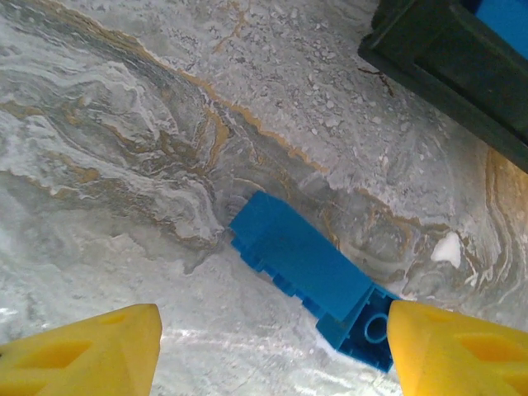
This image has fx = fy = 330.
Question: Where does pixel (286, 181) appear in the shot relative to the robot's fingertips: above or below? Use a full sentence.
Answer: In the shot, pixel (286, 181) is above the robot's fingertips.

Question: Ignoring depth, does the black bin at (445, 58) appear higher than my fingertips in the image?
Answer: Yes.

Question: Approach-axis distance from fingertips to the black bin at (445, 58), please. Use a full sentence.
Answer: Along where the gripper points, the separation between its tips and the black bin at (445, 58) is 2.0 in.

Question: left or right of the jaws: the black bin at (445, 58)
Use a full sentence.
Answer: To reach the black bin at (445, 58), the hand has to go right.

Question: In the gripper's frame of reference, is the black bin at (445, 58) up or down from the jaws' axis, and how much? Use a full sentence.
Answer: The gripper's vertical error to the black bin at (445, 58), expressed in its own frame, is 2.7 in up.

